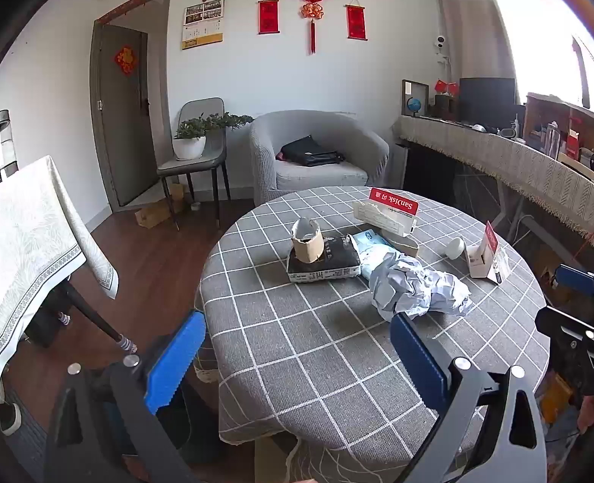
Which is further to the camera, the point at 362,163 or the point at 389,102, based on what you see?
the point at 389,102

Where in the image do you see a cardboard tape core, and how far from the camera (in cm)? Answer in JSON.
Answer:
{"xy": [307, 244], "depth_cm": 21.3}

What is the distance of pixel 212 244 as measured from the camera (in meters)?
1.26

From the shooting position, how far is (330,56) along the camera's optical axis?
4.123 feet

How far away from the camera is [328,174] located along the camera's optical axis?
3.684 ft

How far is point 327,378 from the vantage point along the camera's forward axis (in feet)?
0.48

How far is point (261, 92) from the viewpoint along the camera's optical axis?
1.39m

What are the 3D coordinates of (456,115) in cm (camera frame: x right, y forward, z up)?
(121.6, 127.9, 97.2)

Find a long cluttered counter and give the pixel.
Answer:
(506,159)

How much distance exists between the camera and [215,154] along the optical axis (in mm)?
1312

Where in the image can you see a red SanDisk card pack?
(388, 214)

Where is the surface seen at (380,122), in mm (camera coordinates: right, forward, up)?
(635, 1529, 905)

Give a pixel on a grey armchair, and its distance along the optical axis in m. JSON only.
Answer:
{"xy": [321, 175], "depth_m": 1.116}

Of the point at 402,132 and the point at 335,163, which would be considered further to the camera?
the point at 402,132

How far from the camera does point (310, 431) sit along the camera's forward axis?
0.11 meters

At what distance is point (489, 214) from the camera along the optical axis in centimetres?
112.9

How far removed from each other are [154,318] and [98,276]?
16.06 inches

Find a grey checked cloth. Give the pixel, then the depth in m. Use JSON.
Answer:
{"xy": [316, 360], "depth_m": 0.162}

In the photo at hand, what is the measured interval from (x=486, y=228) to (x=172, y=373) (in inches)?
14.77

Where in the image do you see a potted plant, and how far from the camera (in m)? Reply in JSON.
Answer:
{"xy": [191, 140], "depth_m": 1.213}

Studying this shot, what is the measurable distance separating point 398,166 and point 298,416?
1723mm

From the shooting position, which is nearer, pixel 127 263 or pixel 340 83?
pixel 127 263

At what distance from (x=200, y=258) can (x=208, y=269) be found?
0.98m
